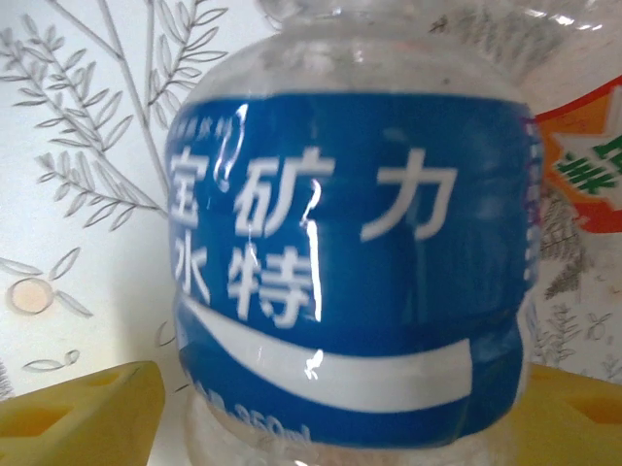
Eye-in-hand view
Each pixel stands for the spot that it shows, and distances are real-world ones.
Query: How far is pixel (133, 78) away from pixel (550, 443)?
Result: approx 0.113 m
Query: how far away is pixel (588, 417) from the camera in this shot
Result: That's 0.063 m.
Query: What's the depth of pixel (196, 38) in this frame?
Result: Close to 0.089 m.
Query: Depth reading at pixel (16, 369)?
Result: Looks like 0.094 m.
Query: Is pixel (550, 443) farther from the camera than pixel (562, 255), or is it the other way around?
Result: pixel (562, 255)
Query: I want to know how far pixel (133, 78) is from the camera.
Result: Looks like 0.087 m.
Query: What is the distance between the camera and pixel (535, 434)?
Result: Approximately 0.070 m.
